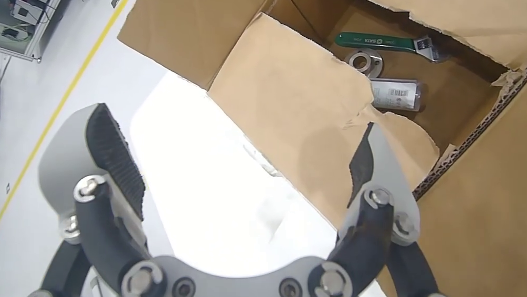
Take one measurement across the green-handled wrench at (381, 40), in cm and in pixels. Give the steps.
Physical span: about 12.8 cm
Endpoints: (340, 33), (438, 50)
Span in the image = sqrt((438 - 340)^2 + (50 - 33)^2) = 99 px
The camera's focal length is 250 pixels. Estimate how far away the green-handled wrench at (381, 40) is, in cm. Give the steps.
Distance from the camera = focal length * physical span / span in the image = 250 * 12.8 / 99 = 32.3 cm
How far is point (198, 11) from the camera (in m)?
0.285
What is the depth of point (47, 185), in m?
0.083
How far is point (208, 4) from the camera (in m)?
0.284
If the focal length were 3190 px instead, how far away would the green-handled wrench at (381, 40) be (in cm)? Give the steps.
Distance from the camera = focal length * physical span / span in the image = 3190 * 12.8 / 99 = 412.4 cm
